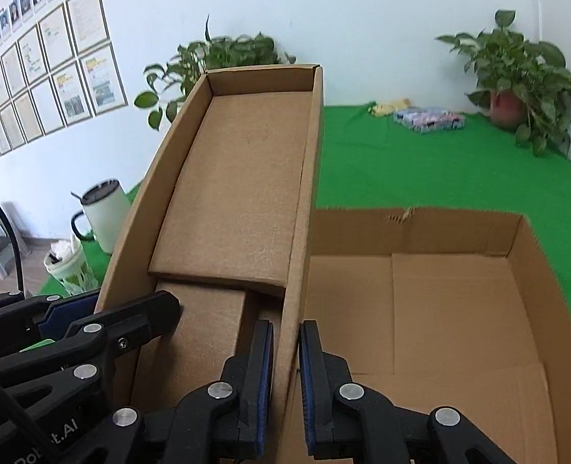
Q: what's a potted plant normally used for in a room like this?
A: It's normally used to decorate the room and add some greenery.
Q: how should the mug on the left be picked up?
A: By the handle, keeping it upright
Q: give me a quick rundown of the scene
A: A black gripper is at the bottom of the view, with an upright open cardboard box right at its fingers and another open box to the right. Behind them is a green-covered surface with leafy plants, and a mug and a cup sit on the left. Framed papers hang on the white wall at the upper left.
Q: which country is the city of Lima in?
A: Lima is in Peru.
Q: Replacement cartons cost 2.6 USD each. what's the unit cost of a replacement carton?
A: 2.6 USD
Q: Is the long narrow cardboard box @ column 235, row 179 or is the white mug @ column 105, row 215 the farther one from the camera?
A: The white mug.
